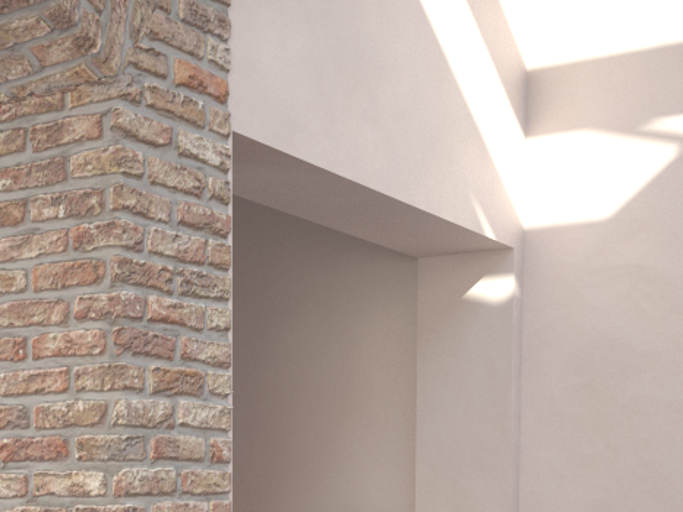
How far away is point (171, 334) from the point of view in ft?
10.3

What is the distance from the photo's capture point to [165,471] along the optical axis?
306 centimetres

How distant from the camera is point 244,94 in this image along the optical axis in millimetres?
3535

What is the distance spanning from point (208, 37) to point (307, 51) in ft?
1.57

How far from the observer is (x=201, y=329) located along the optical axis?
10.6 feet

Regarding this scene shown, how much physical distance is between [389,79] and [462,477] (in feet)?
4.98

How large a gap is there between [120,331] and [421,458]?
2275mm

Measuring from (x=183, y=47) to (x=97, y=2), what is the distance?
1.01 feet

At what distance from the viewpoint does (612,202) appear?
16.2 feet

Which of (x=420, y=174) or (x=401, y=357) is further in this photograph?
(x=401, y=357)

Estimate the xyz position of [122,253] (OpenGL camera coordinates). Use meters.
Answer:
(-0.49, 0.00, -3.03)

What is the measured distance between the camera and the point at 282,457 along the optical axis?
5.45m

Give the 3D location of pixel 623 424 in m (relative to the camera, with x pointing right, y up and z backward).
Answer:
(1.00, -0.59, -4.77)

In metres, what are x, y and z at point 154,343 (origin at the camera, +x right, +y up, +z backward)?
(-0.43, -0.19, -3.08)

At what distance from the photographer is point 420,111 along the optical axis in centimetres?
440

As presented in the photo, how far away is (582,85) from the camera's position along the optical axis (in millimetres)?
5066

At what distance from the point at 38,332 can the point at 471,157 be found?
202 centimetres

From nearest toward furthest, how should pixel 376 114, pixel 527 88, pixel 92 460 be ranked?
pixel 92 460
pixel 376 114
pixel 527 88

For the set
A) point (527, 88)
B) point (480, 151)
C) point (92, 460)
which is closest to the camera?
point (92, 460)

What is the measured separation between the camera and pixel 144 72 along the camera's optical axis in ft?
10.4

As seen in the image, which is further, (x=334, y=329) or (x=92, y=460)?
(x=334, y=329)

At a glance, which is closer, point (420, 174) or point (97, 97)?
point (97, 97)

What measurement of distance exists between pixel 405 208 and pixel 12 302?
1545 mm
